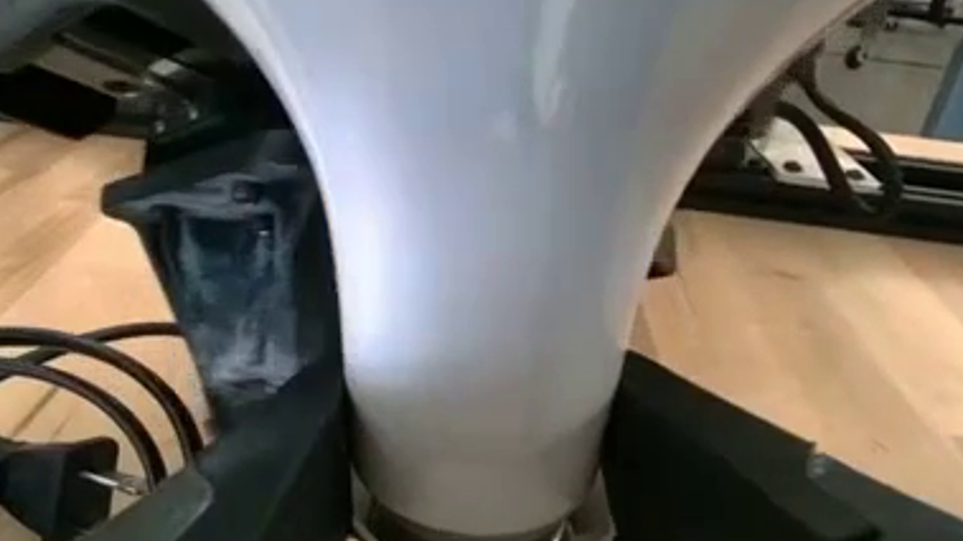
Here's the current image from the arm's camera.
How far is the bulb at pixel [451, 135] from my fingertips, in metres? 0.05 m
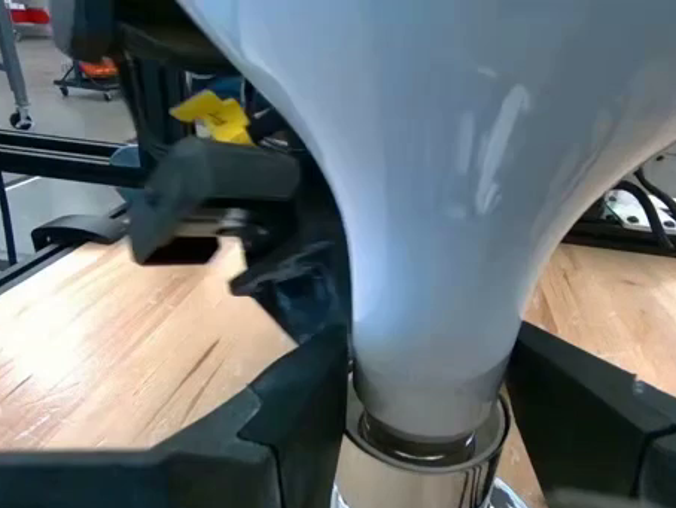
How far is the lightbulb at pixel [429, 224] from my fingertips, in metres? 0.05 m
